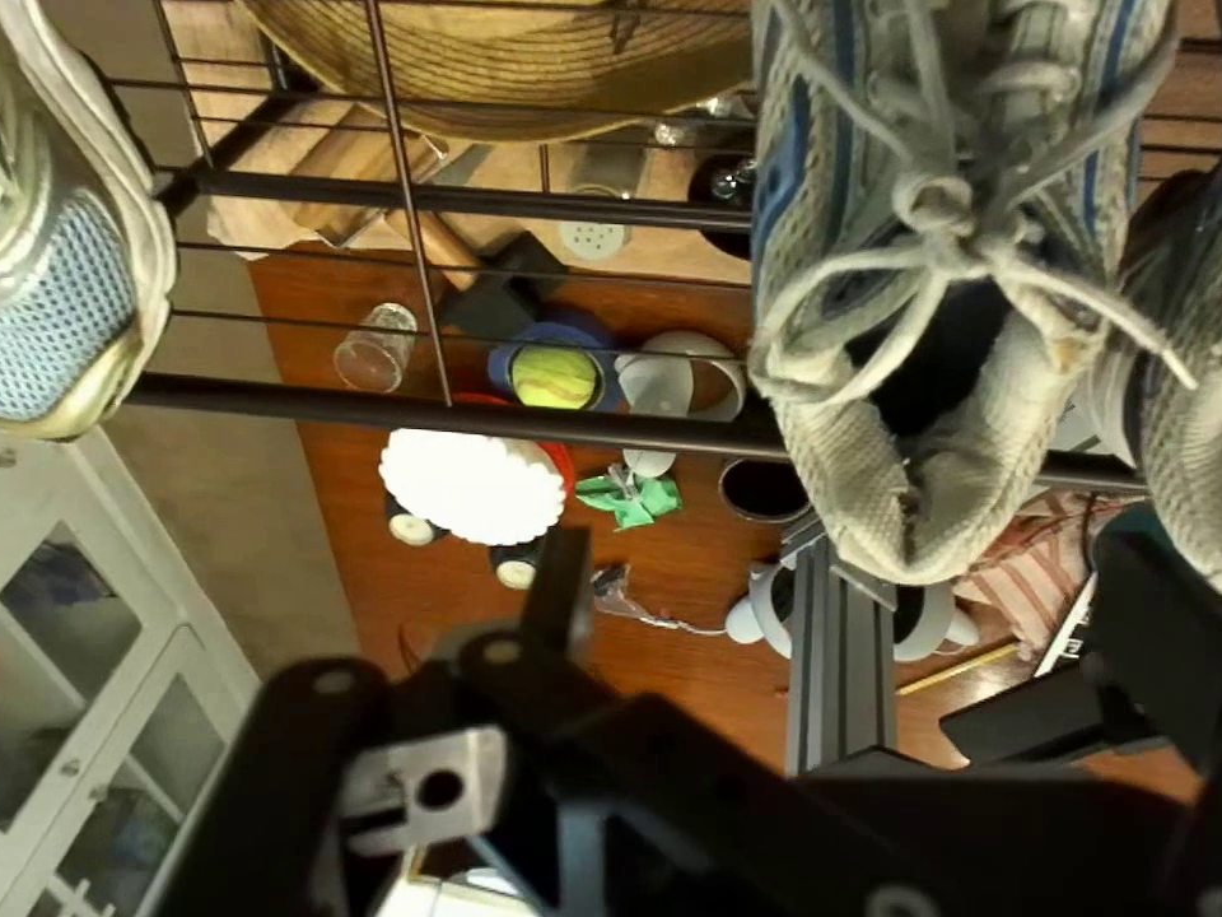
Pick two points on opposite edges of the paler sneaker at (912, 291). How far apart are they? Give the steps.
True span: about 8.2 cm
Endpoints: (754, 291), (1114, 291)
Span in pixels = 1114 - 754 = 360 px
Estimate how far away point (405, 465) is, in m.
0.75
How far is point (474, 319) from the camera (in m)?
0.69
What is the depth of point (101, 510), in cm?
205.3
